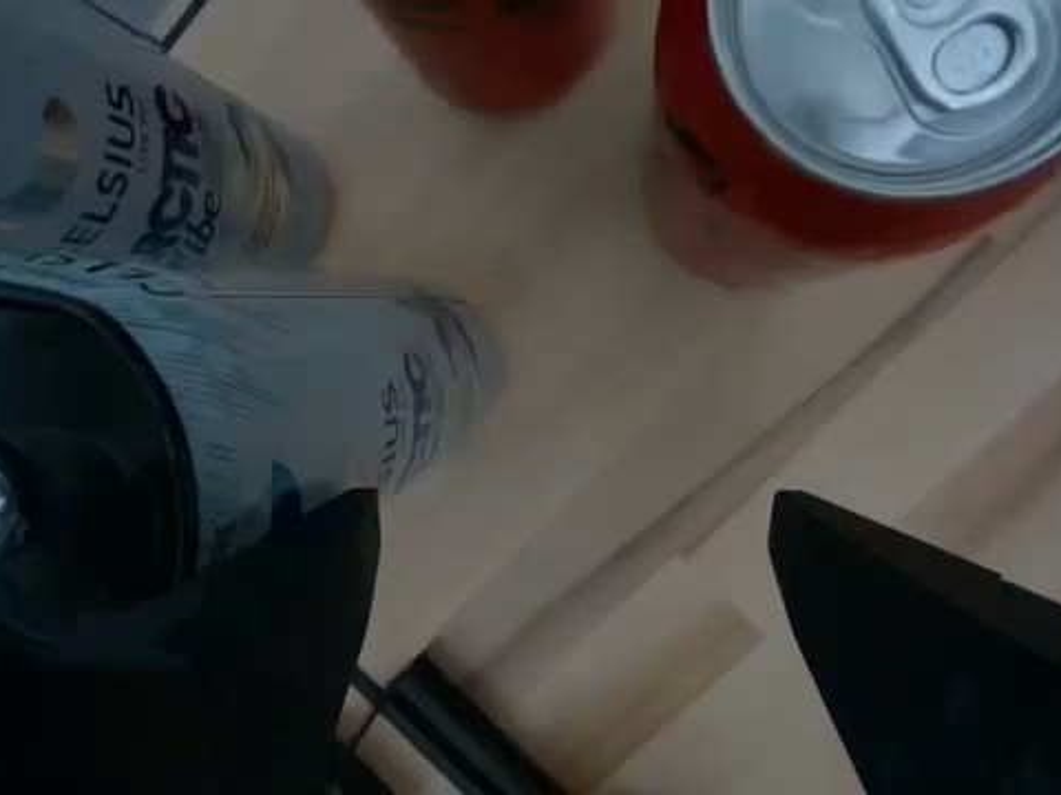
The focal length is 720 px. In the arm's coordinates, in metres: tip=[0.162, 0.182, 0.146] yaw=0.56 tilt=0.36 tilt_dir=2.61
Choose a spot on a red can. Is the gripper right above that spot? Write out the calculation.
Red can: at (502, 54)
Going straight down, the gripper lands at: (622, 453)
Gap right in the picture ~ -0.025 m
Gap up in the picture ~ 0.099 m
Picture right, in the arm's axes = (cos(yaw), sin(yaw)) = (cos(0.56), sin(0.56)) = (0.847, 0.531)
Picture up, in the arm's axes = (-sin(yaw), cos(yaw)) = (-0.531, 0.847)
Move = gap right * picture right + gap up * picture up = -0.025 * (0.847, 0.531) + 0.099 * (-0.531, 0.847) = (-0.074, 0.071) m
Target = tip + move = (0.162, 0.182) + (-0.074, 0.071) = (0.088, 0.253) m
Distance to move = sqrt((-0.074)**2 + 0.071**2) = 0.103 m
Lined up (within 0.02 m)? 0.103 >= 0.02, so no
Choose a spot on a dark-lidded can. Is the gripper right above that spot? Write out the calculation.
Dark-lidded can: at (100, 416)
Going straight down, the gripper lands at: (622, 453)
Gap right in the picture ~ -0.058 m
Gap up in the picture ~ 0.018 m
Picture right, in the arm's axes = (cos(yaw), sin(yaw)) = (cos(0.56), sin(0.56)) = (0.847, 0.531)
Picture up, in the arm's axes = (-sin(yaw), cos(yaw)) = (-0.531, 0.847)
Move = gap right * picture right + gap up * picture up = -0.058 * (0.847, 0.531) + 0.018 * (-0.531, 0.847) = (-0.059, -0.016) m
Target = tip + move = (0.162, 0.182) + (-0.059, -0.016) = (0.103, 0.166) m
Distance to move = sqrt((-0.059)**2 + (-0.016)**2) = 0.061 m
Lined up (within 0.02 m)? 0.061 >= 0.02, so no
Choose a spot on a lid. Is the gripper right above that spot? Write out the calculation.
Lid: at (920, 98)
Going straight down, the gripper lands at: (622, 453)
Gap right in the picture ~ 0.042 m
Gap up in the picture ~ 0.058 m
Picture right, in the arm's axes = (cos(yaw), sin(yaw)) = (cos(0.56), sin(0.56)) = (0.847, 0.531)
Picture up, in the arm's axes = (-sin(yaw), cos(yaw)) = (-0.531, 0.847)
Move = gap right * picture right + gap up * picture up = 0.042 * (0.847, 0.531) + 0.058 * (-0.531, 0.847) = (0.005, 0.071) m
Target = tip + move = (0.162, 0.182) + (0.005, 0.071) = (0.167, 0.253) m
Distance to move = sqrt(0.005**2 + 0.071**2) = 0.071 m
Lined up (within 0.02 m)? 0.071 >= 0.02, so no
